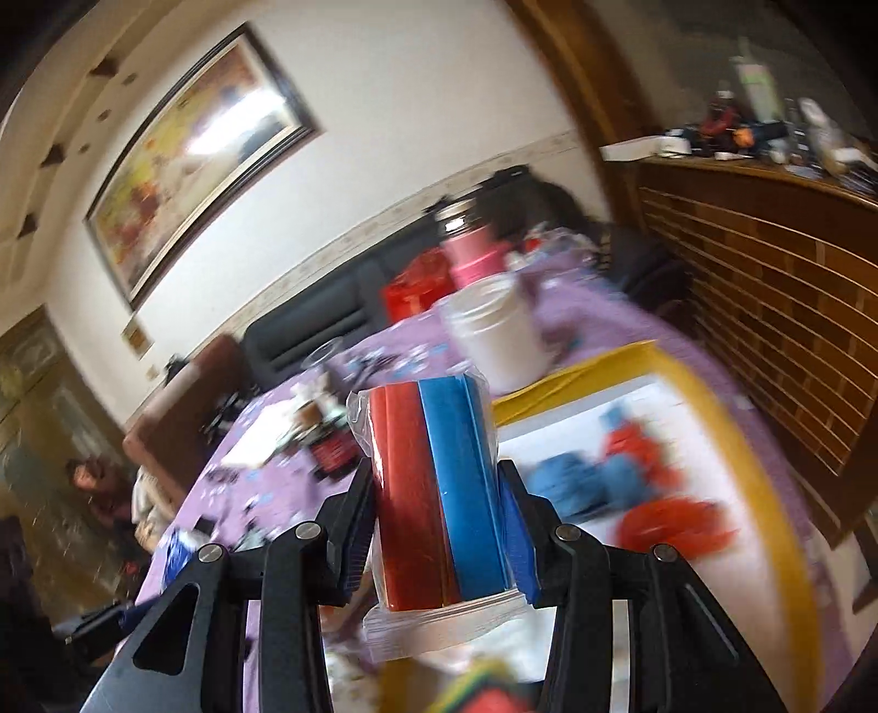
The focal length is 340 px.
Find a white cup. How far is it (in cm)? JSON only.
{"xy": [486, 318], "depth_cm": 31.8}
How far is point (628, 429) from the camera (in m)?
0.205
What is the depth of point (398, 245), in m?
1.464
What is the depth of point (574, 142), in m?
1.300
